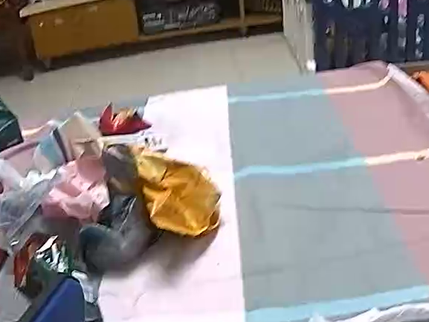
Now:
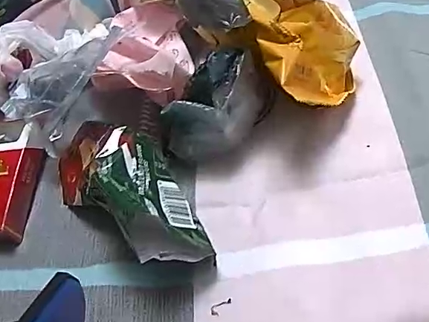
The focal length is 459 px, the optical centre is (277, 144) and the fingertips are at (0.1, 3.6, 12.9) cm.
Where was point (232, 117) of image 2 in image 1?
[125, 237]
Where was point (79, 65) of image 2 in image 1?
[33, 195]
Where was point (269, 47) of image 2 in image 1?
[149, 194]
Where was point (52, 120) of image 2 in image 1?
[12, 230]
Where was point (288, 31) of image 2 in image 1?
[162, 184]
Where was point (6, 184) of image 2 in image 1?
out of view
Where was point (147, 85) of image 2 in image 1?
[76, 213]
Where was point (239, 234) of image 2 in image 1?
[122, 312]
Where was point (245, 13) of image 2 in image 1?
[135, 170]
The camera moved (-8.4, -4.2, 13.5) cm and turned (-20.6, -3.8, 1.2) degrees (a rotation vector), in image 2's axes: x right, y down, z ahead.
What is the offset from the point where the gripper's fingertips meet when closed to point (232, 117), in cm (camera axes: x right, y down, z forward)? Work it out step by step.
Same point in image 1: (125, 237)
Lens distortion: too large to triangulate
Depth ≈ 27.3 cm
Right of the camera = (x − centre x) × depth / focal length = (232 − 277) × 27.3 / 459 = -2.7 cm
Down from the camera = (y − centre y) × depth / focal length = (117 − 144) × 27.3 / 459 = -1.6 cm
From the fingertips = (right, down, depth) − fingertips = (-2.7, -1.6, 27.3) − (0.1, 3.6, 12.9) = (-2.8, -5.2, 14.4) cm
Between the fingers? no
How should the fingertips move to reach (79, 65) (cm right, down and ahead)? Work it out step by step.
Same point in image 1: (33, 195)
Lens distortion: too large to triangulate
Depth ≈ 28.2 cm
Right of the camera ≈ -13.2 cm
Down from the camera ≈ -5.2 cm
From the fingertips = (right, down, depth) − fingertips = (-13.2, -5.2, 28.2) − (0.1, 3.6, 12.9) = (-13.3, -8.8, 15.3) cm
Between the fingers? no
